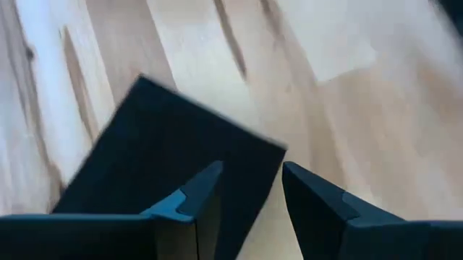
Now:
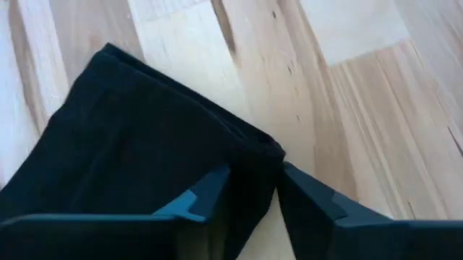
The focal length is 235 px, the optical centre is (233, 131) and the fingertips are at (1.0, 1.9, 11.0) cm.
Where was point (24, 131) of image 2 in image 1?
[81, 140]
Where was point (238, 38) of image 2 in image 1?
[247, 64]
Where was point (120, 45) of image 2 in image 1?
[155, 72]
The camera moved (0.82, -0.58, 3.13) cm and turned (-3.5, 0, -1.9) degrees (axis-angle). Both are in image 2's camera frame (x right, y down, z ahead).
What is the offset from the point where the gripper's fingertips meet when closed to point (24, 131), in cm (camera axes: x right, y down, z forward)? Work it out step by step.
In image 1: (81, 140)
Lens distortion: small
Corrected for the turn = (81, 140) rotated by (3.5, 0, 1.9) degrees = (81, 121)
Shift in x = 81 - 24 = 57 px
Pixels from centre = 81 - 233 = -152 px
Depth = (focal length * move right - pixels from centre * move ahead) / shift = (235 * 0.82 - (-152) * 3.13) / 57 = (192.7 - (-475.76)) / 57 = 668.46 / 57 = 11.7 cm
Right of the camera = (x - centre x) * depth / focal length = (24 - 233) * 11.7 / 235 = -10.4 cm
Down from the camera = (y - centre y) * depth / focal length = (131 - 131) * 11.7 / 235 = 0.0 cm
From the fingertips = (right, down, depth) - fingertips = (-10.4, 0.0, 11.7) - (1.0, 1.9, 11.0) = (-11.4, -1.9, 0.7) cm
Would the fingertips close on that exact spot? no
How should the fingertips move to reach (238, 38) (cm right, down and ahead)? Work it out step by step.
In image 1: (247, 64)
Lens distortion: small
Corrected for the turn = (247, 64) rotated by (3.5, 0, 1.9) degrees = (250, 49)
Shift in x = 250 - 238 = 12 px
Pixels from centre = 250 - 233 = 17 px
Depth = (focal length * move right - pixels from centre * move ahead) / shift = (235 * 0.82 - 17 * 3.13) / 12 = (192.7 - 53.21) / 12 = 139.49 / 12 = 11.6 cm
Right of the camera = (x - centre x) * depth / focal length = (238 - 233) * 11.6 / 235 = 0.2 cm
Down from the camera = (y - centre y) * depth / focal length = (38 - 131) * 11.6 / 235 = -4.6 cm
From the fingertips = (right, down, depth) - fingertips = (0.2, -4.6, 11.6) - (1.0, 1.9, 11.0) = (-0.8, -6.5, 0.6) cm
Would the fingertips close on that exact spot? no
